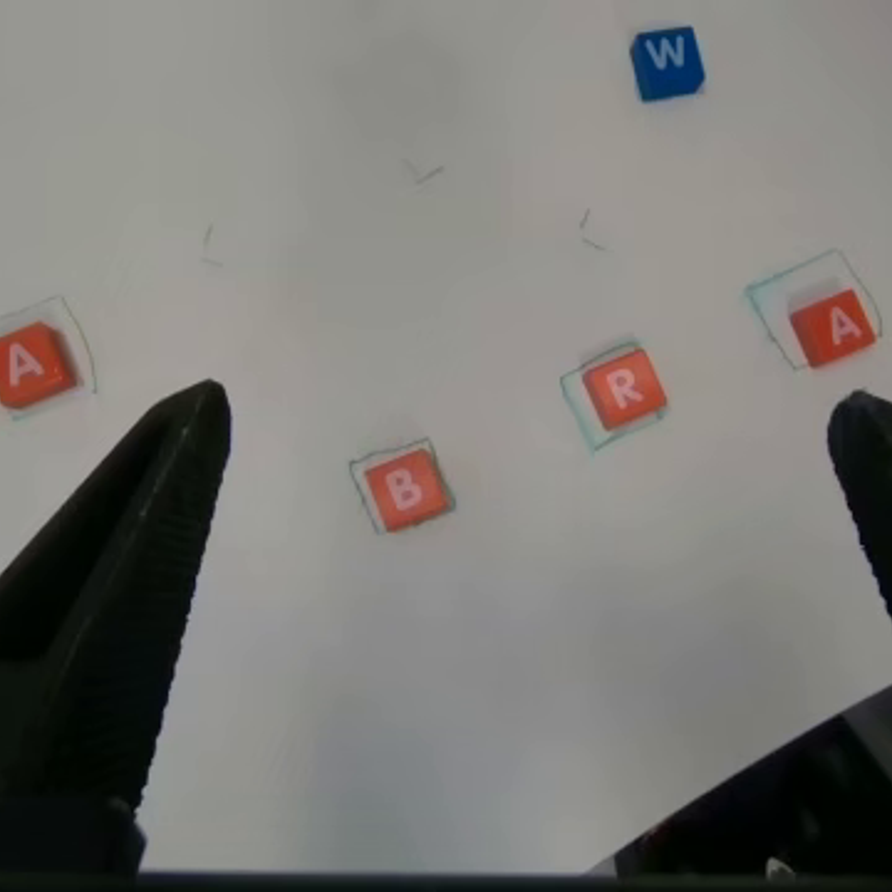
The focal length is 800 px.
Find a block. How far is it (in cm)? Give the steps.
Position in the image: (665, 53)
Endpoints: (636, 69), (699, 57)
Size in the image = sqrt((699 - 636)**2 + (69 - 57)**2) = 64 px
Real size ~ 3.3 cm
Depth = focal length * real size / size in the image = 800 * 3.3 / 64 = 41.2 cm
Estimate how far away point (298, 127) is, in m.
0.392
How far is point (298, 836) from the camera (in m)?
0.357
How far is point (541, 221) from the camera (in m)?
0.397
